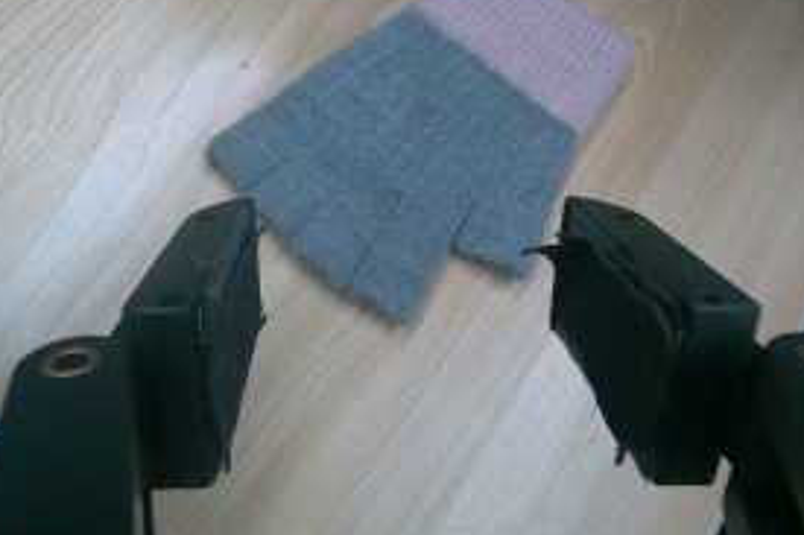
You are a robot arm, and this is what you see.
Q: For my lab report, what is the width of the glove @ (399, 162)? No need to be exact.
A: That'd be about 4 in.
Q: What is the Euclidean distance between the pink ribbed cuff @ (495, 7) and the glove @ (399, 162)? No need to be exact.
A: The distance is about 4 in.
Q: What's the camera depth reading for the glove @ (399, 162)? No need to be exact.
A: Roughly 9 in.
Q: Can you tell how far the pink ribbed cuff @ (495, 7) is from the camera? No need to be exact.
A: The depth is 11 in.
